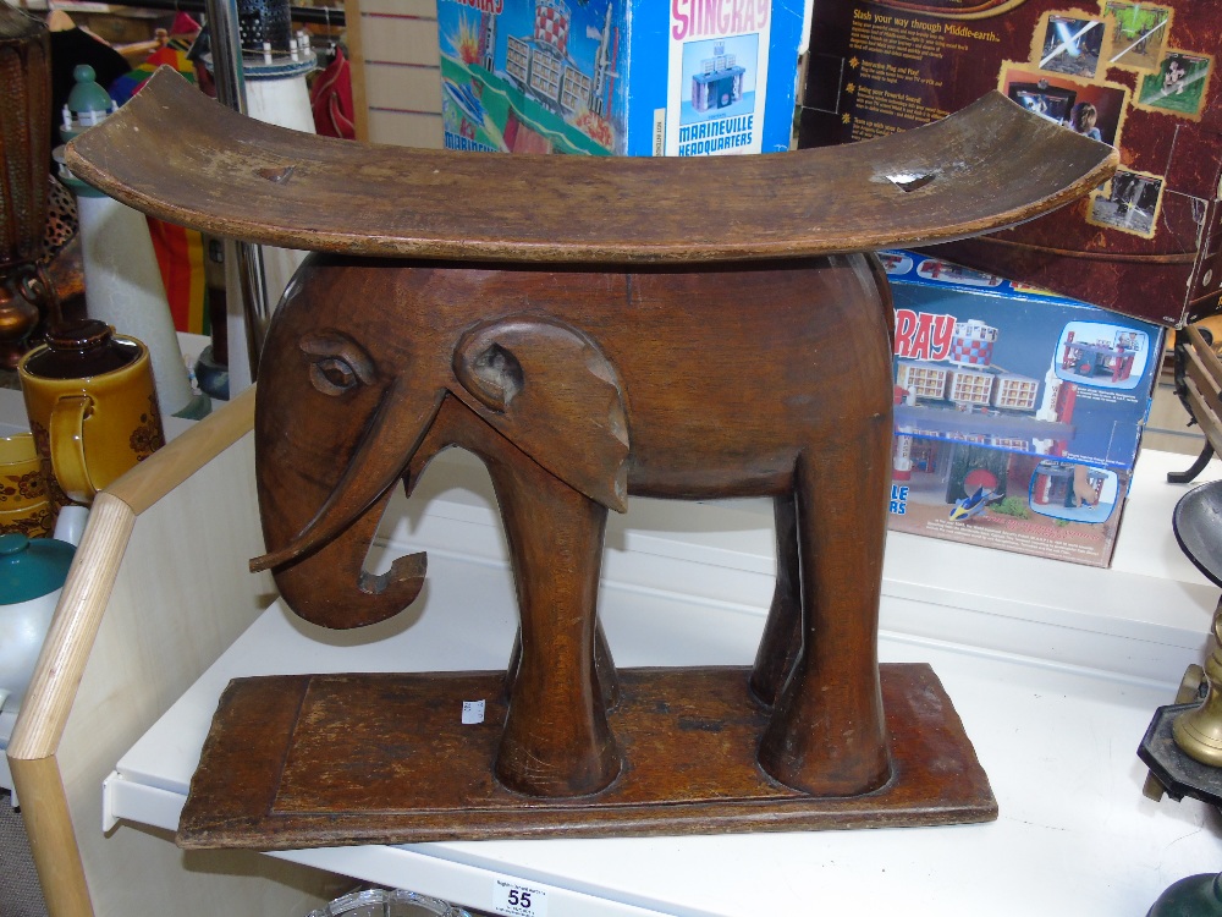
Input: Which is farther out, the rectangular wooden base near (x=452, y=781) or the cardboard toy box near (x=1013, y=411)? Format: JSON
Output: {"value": "cardboard toy box"}
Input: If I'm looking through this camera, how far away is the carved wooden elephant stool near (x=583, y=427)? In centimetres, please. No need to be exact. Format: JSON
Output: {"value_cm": 88}
